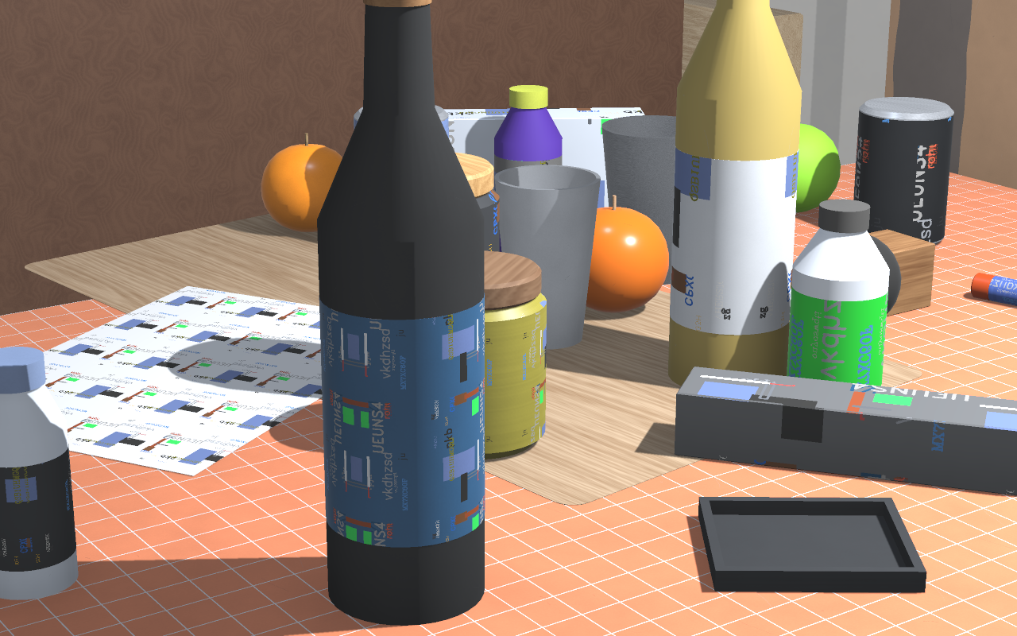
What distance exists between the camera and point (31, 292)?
1.671 metres

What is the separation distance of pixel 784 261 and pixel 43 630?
51.2 cm

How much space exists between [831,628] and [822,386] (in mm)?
225

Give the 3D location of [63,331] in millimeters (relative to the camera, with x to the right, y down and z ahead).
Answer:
(-306, 9, 1268)

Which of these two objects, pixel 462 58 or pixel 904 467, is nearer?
pixel 904 467

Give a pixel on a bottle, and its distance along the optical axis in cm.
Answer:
(402, 346), 81.6 cm

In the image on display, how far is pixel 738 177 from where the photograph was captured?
110.7cm

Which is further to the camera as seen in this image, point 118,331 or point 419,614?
point 118,331

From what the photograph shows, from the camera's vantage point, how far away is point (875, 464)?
1022 millimetres

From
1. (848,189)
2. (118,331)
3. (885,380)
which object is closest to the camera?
(885,380)

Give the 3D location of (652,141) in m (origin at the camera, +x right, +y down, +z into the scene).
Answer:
(0.104, -0.127, 1.327)

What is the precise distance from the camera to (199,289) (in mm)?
1358

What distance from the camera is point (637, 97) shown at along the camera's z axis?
79.41 inches

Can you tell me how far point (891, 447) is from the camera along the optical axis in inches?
40.00

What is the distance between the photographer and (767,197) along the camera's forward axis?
1114mm

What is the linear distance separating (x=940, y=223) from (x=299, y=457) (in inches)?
25.31

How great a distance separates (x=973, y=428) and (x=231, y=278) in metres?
0.608

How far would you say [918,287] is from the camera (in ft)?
4.310
